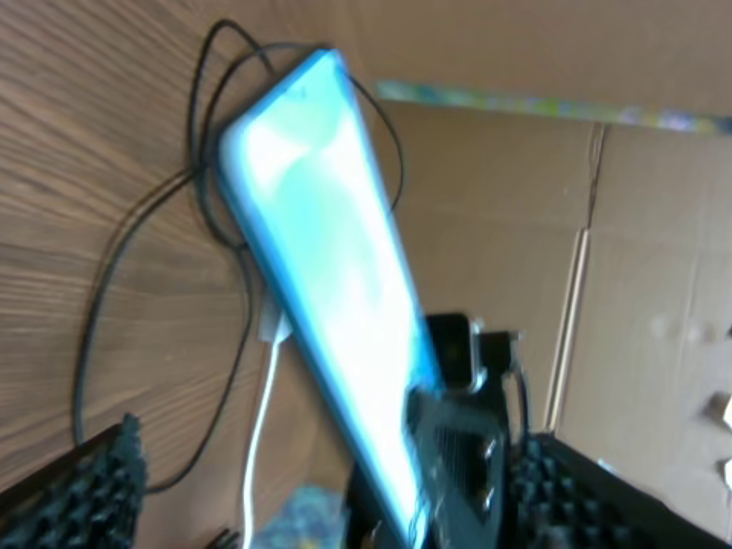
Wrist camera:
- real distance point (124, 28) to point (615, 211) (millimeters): 899
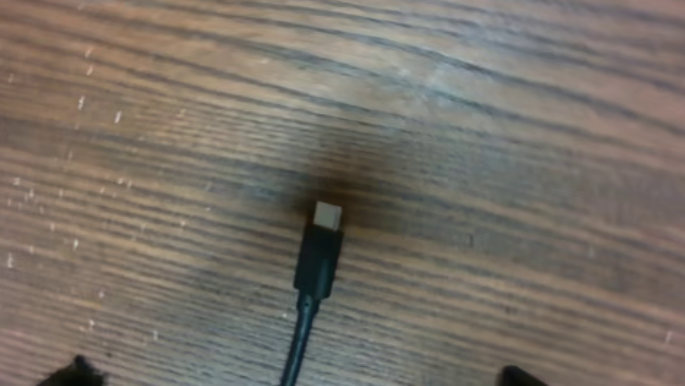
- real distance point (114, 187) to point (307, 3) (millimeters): 81
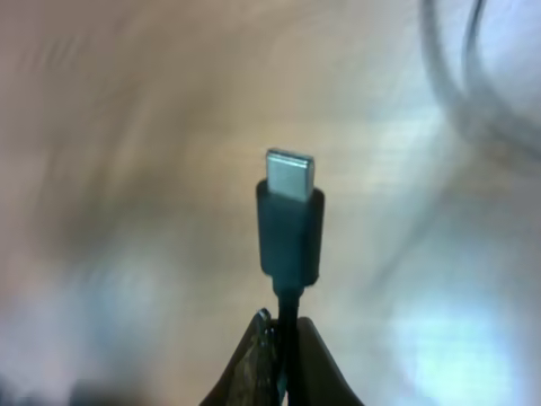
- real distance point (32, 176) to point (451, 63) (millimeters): 505
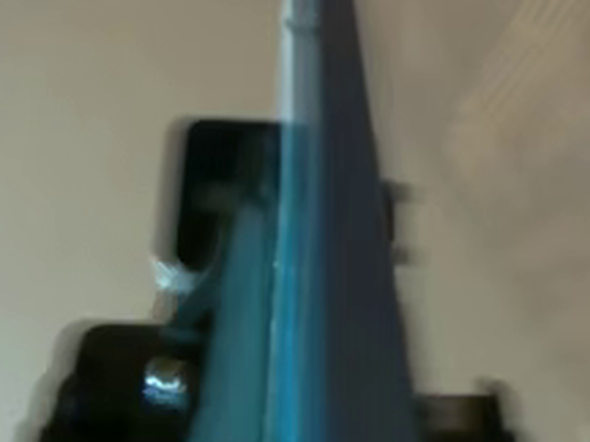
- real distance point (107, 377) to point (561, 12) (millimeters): 360
